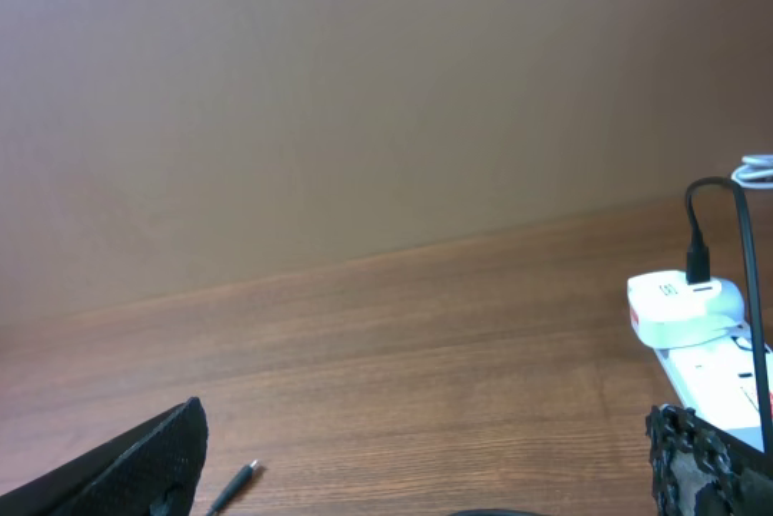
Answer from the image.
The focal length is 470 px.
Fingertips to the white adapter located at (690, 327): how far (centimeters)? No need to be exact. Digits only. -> 28
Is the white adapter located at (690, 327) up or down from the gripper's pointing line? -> down
